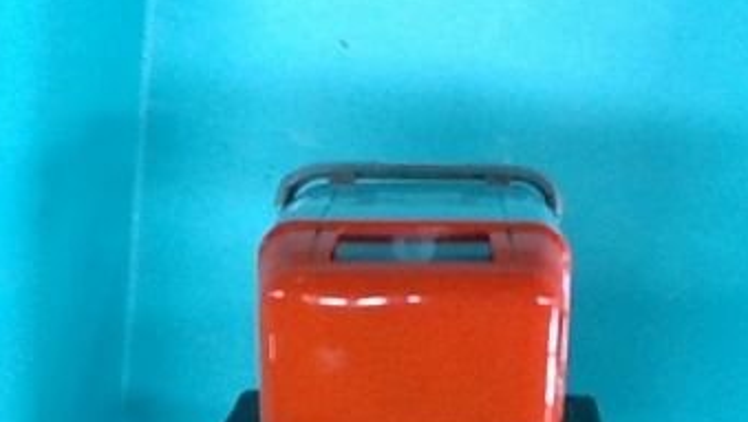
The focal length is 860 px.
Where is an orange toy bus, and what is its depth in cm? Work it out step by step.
Pixel: (413, 281)
Opposite edges: (261, 412), (561, 412)
Apparent size = 561 - 261 = 300 px
Physical size ≈ 4.2 cm
Depth = focal length * physical size / apparent size = 860 * 4.2 / 300 = 12.0 cm
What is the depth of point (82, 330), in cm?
22.9
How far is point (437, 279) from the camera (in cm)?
11.7
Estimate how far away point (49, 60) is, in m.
0.192
